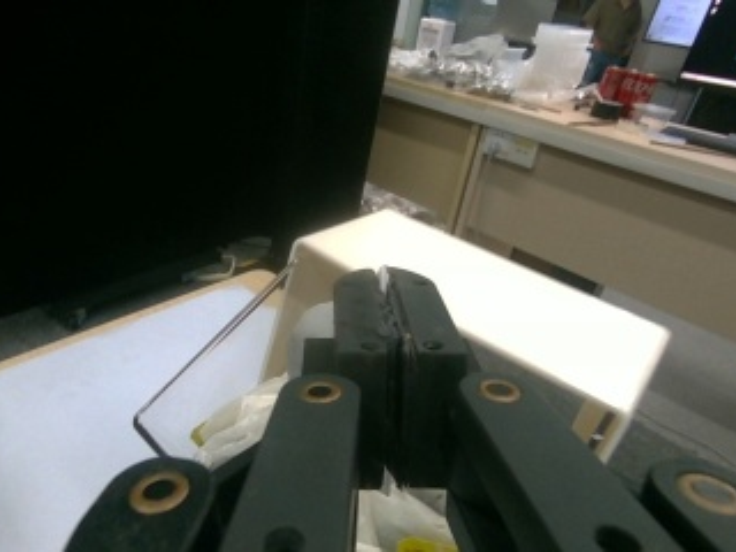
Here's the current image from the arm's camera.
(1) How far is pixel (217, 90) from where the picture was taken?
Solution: About 3.9 ft.
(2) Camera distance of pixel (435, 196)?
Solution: Looks like 5.7 ft.
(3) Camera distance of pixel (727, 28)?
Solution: Somewhere near 5.5 ft.
